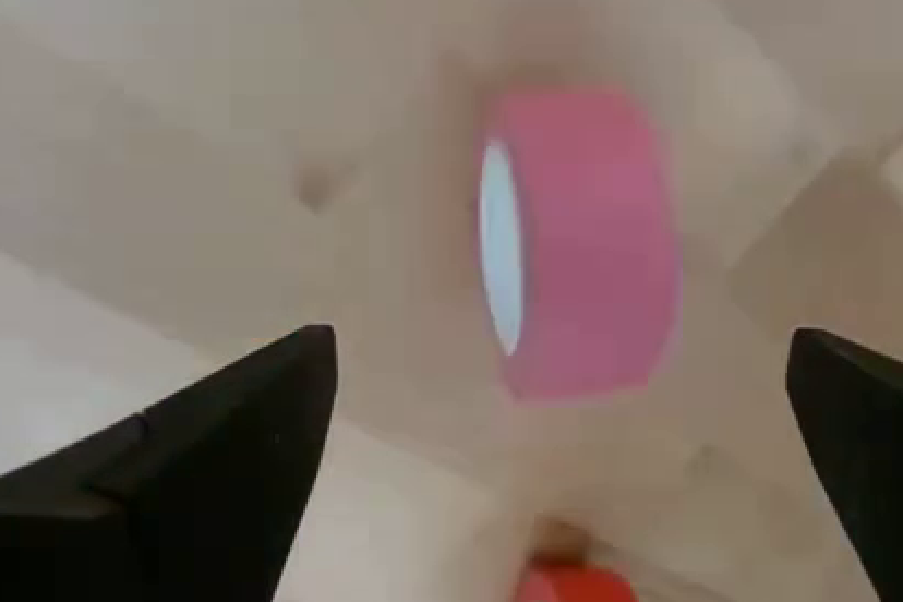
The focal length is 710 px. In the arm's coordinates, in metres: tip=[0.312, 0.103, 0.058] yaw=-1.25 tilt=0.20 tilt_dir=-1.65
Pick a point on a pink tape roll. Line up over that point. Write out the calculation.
Pink tape roll: pixel (579, 245)
Spot straight below the gripper: (556, 327)
Error right in the picture ≈ 0.004 m
Error up in the picture ≈ 0.015 m
Picture right, in the arm's axes = (cos(yaw), sin(yaw)) = (cos(-1.25), sin(-1.25)) = (0.315, -0.949)
Picture up, in the arm's axes = (-sin(yaw), cos(yaw)) = (0.949, 0.315)
Move = error right * picture right + error up * picture up = 0.004 * (0.315, -0.949) + 0.015 * (0.949, 0.315) = (0.015, 0.001) m
New position = tip + move = (0.312, 0.103) + (0.015, 0.001) = (0.327, 0.104) m
Length of the move = sqrt(0.015^2 + 0.001^2) = 0.015 m
Lined up already (within 0.02 m)? 0.015 < 0.02, so yes
